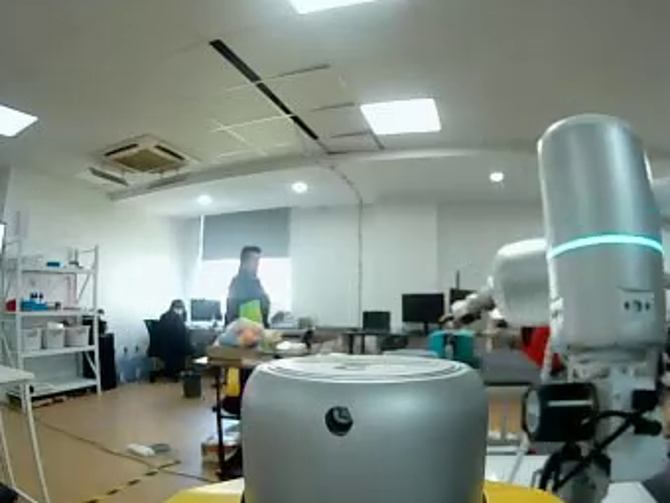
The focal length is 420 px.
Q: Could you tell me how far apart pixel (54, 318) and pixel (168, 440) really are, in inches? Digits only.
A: 93
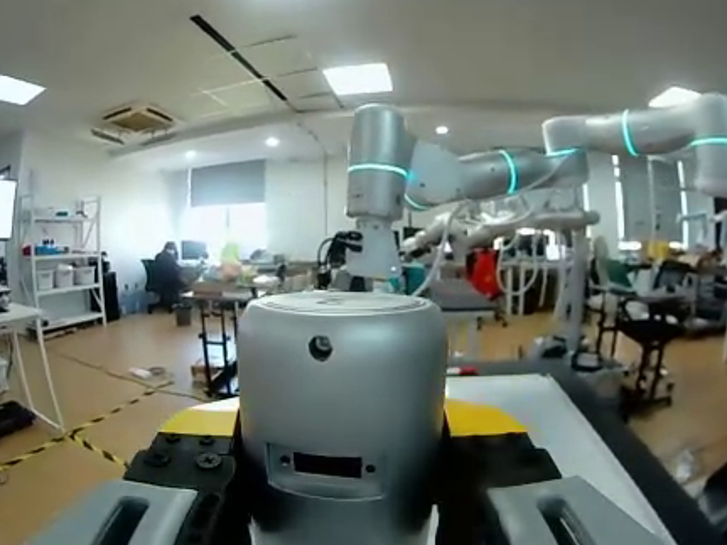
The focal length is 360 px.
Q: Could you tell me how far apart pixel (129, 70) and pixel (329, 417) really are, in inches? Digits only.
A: 137
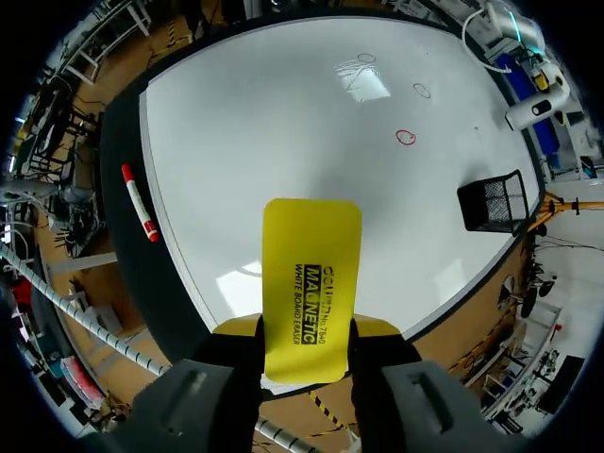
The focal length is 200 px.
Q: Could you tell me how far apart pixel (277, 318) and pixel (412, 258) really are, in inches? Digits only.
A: 8
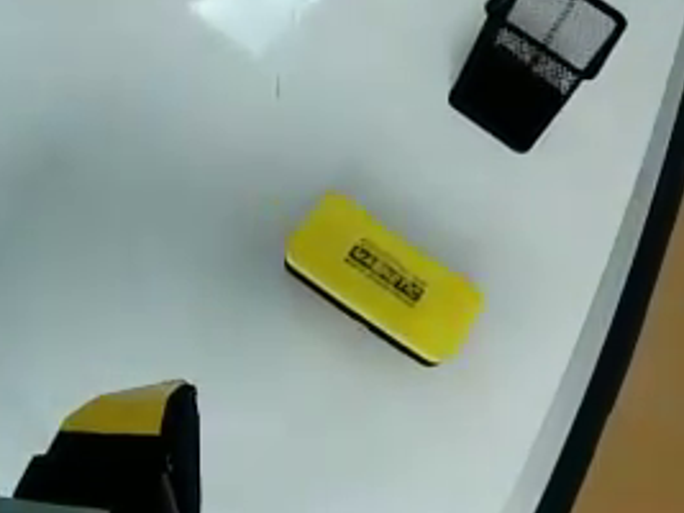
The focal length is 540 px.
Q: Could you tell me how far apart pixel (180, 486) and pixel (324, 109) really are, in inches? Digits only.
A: 12
